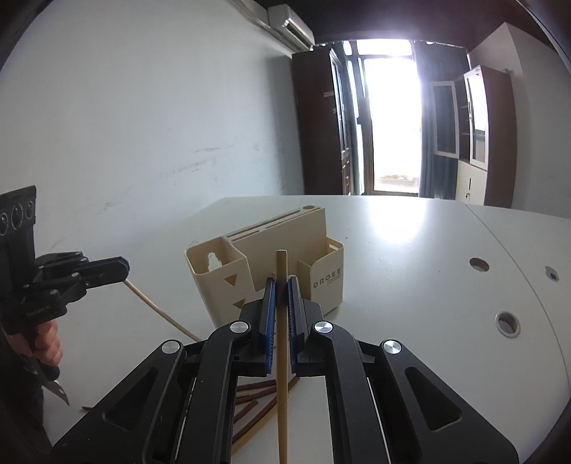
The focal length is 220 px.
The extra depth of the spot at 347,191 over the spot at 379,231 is 6.7 feet.
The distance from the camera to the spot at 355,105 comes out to 8.6 feet.
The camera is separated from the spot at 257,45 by 4.1 feet.
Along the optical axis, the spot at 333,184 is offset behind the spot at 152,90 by 5.2 feet.
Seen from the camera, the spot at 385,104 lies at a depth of 8.2 feet.
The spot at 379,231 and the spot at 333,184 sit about 5.8 feet from each other.
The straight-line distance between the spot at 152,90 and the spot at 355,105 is 9.1 feet.
